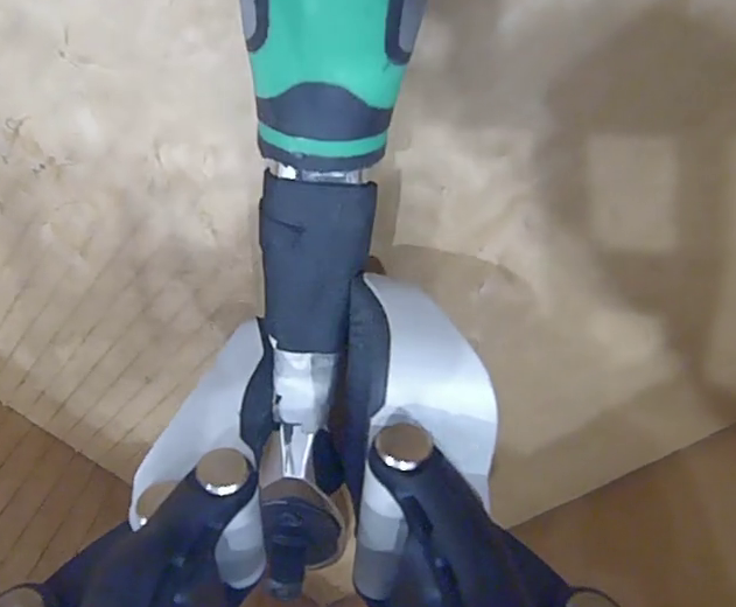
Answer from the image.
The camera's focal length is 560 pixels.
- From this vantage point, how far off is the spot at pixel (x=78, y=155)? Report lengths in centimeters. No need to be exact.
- 13 centimeters
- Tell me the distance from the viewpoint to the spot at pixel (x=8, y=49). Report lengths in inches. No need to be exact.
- 4 inches
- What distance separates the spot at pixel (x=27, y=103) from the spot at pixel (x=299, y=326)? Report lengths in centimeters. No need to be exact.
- 8 centimeters
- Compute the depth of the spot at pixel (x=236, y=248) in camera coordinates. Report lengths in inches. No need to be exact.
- 5 inches
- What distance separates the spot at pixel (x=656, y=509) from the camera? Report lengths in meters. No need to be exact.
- 0.17 meters
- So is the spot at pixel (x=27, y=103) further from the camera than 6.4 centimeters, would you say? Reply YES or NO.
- YES
